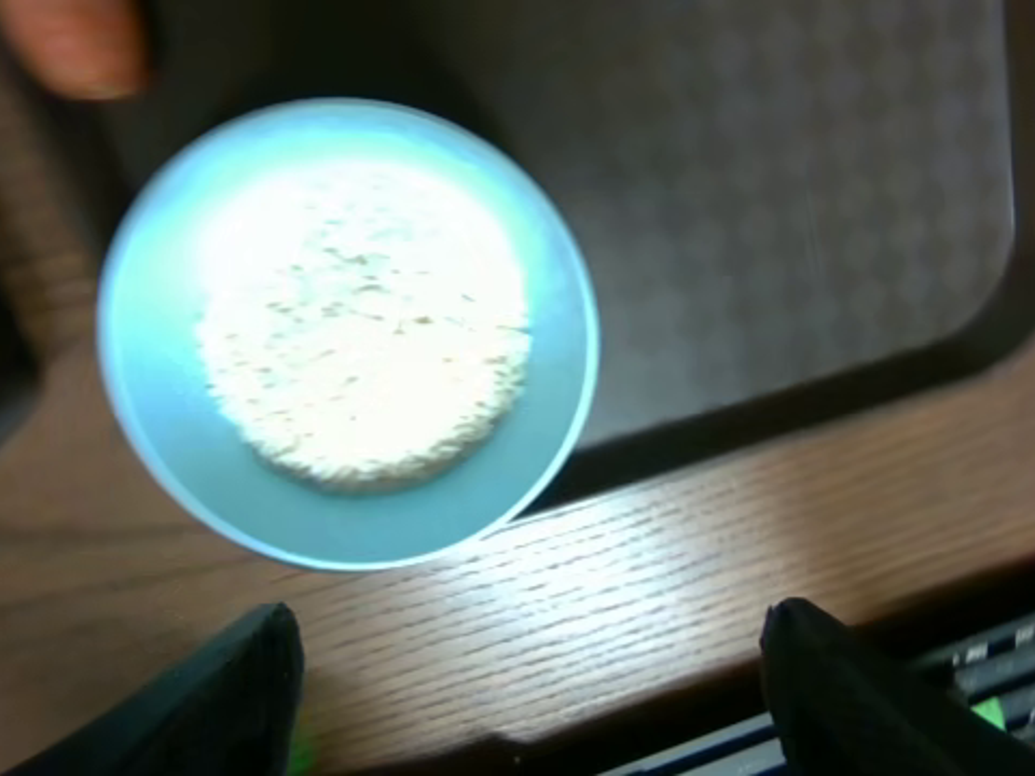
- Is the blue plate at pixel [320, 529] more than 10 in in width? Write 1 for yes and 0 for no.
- 0
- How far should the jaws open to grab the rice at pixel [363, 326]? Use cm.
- 9.4 cm.
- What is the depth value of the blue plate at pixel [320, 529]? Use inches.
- 7.8 in.
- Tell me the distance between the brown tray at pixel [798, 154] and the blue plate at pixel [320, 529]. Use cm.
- 18.7 cm.
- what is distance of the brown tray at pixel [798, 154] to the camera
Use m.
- 0.223 m.
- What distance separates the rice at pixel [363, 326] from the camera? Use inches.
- 8.0 in.
